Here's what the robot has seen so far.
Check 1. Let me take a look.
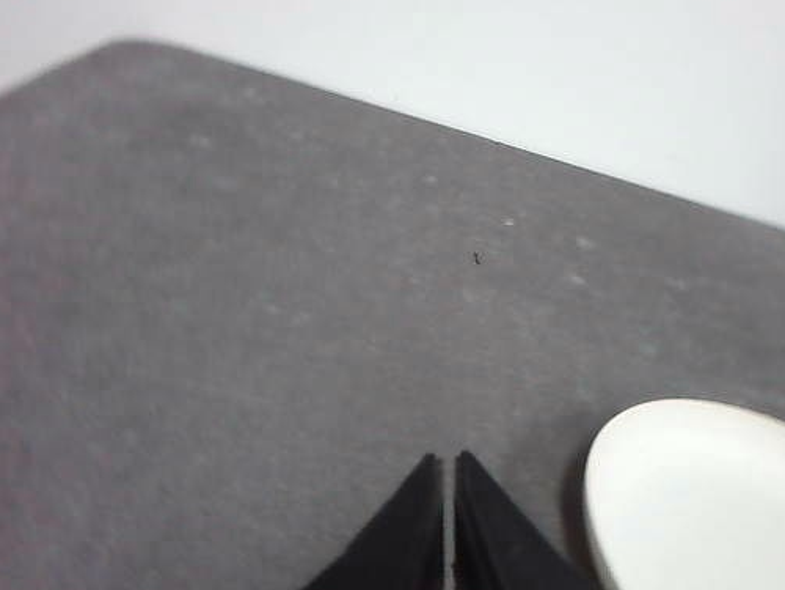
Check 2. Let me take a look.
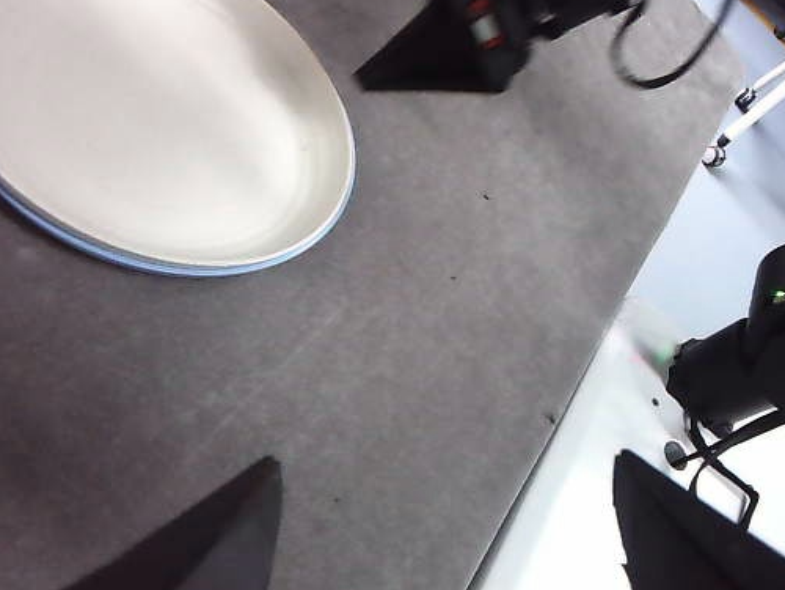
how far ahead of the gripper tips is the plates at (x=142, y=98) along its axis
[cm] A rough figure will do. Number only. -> 28
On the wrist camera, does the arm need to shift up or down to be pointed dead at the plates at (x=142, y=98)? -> up
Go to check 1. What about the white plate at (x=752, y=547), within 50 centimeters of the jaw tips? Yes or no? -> yes
